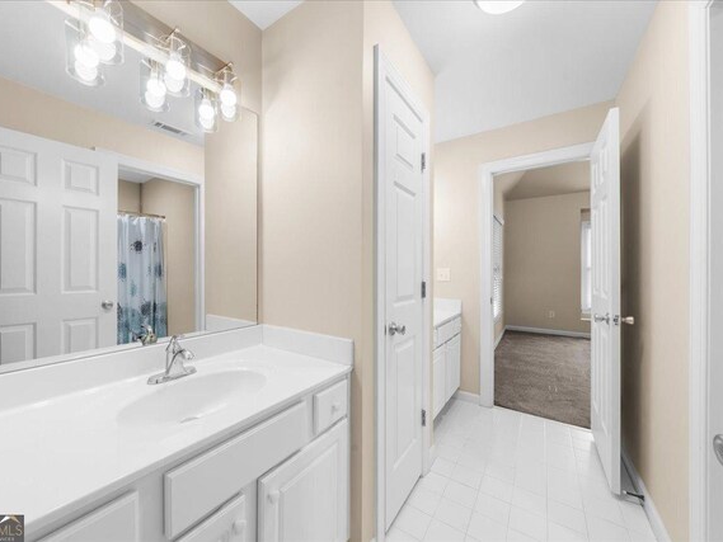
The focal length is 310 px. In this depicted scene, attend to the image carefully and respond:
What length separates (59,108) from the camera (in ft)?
3.15

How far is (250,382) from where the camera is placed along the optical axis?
1.21 metres

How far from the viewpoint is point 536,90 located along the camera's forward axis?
226cm

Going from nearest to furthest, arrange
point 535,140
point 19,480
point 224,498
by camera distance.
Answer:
point 19,480, point 224,498, point 535,140

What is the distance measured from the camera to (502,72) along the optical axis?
2.06m

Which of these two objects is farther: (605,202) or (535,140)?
(535,140)

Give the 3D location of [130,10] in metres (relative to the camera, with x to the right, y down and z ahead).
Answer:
(-0.86, -0.96, 1.10)

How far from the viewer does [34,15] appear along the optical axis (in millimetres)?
923

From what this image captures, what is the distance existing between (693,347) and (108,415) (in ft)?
5.82

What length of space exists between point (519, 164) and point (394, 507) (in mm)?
2627

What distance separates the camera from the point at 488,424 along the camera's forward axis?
246cm

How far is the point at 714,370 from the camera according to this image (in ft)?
2.90

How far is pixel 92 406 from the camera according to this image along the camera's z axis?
873 mm

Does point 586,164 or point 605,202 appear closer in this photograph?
point 605,202

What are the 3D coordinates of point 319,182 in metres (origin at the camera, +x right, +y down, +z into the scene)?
(-0.19, -0.40, 1.37)

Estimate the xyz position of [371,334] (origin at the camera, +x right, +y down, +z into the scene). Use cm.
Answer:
(4, 27, 129)

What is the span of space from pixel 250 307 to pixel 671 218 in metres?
1.90

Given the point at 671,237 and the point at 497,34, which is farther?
the point at 497,34

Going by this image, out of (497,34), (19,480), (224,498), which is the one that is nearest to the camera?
(19,480)

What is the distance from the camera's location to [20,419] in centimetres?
79

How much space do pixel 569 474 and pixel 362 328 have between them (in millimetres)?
1688

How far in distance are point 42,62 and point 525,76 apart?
2476 mm

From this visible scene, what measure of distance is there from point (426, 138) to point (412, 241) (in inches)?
26.7
